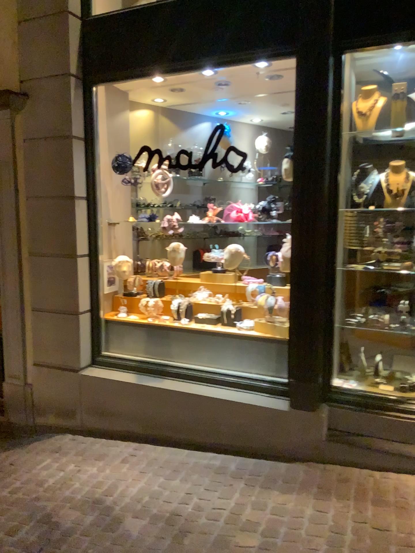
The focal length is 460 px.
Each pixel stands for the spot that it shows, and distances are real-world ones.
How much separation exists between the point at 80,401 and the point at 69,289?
3.17 feet

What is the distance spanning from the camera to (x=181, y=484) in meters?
2.89

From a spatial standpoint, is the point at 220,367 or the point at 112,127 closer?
the point at 220,367

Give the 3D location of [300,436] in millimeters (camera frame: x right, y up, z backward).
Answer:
(639, -1130, -3113)

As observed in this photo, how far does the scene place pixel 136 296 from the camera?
432 cm

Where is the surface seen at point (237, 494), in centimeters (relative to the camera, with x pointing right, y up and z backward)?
(19, -134, -272)

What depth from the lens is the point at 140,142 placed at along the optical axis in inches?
183

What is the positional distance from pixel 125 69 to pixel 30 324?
90.3 inches

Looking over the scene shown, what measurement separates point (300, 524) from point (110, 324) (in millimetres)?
2311

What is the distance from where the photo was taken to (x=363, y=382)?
3.33 meters

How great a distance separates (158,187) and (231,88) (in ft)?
3.70

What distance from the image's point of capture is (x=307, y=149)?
2.93m

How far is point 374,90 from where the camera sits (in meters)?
3.22

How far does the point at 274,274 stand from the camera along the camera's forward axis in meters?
3.82

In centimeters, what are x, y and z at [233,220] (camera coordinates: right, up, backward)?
(22, 42, -381)

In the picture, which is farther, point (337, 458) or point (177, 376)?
point (177, 376)

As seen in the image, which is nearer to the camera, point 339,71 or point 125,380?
point 339,71

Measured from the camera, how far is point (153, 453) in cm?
334

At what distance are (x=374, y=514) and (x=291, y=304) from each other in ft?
4.23

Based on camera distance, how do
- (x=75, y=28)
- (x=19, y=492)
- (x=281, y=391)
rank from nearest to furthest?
(x=19, y=492)
(x=281, y=391)
(x=75, y=28)

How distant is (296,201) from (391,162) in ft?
2.39

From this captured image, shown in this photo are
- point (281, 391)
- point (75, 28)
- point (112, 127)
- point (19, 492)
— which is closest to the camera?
point (19, 492)

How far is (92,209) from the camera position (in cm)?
389
